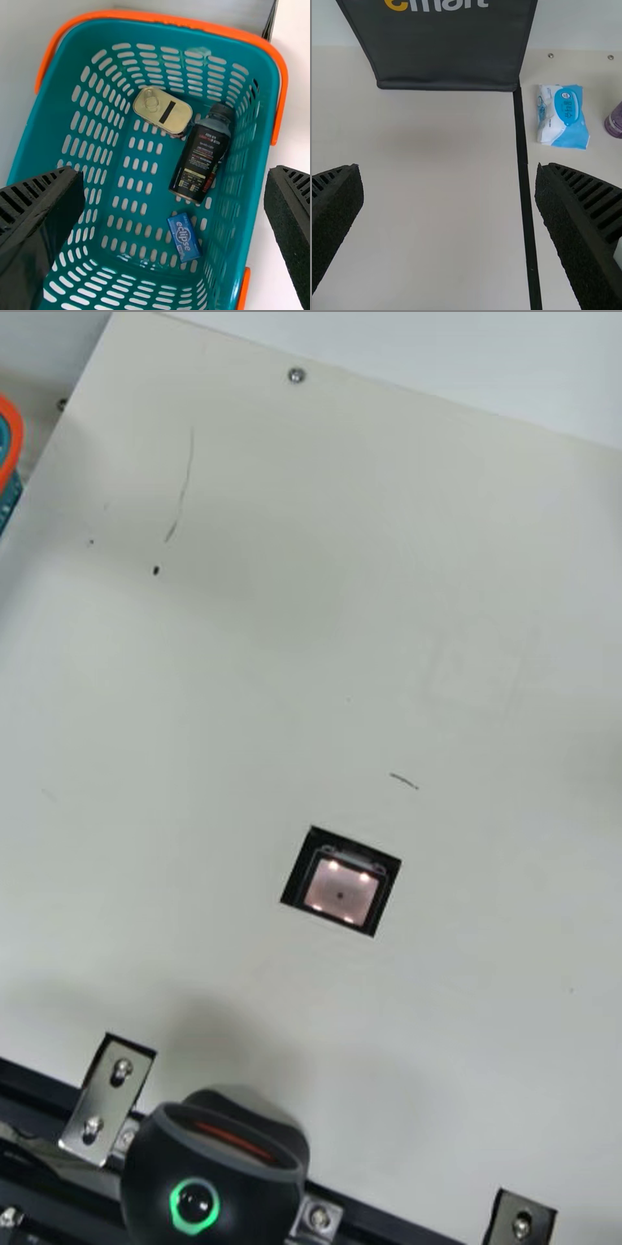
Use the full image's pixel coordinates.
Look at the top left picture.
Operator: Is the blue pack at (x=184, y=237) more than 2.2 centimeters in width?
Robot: Yes.
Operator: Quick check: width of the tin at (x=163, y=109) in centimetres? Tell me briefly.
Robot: Measured across, the tin at (x=163, y=109) comes to 5.8 centimeters.
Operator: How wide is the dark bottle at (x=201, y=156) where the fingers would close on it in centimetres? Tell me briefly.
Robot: The physical width of the dark bottle at (x=201, y=156) comes out to 6.3 centimeters.
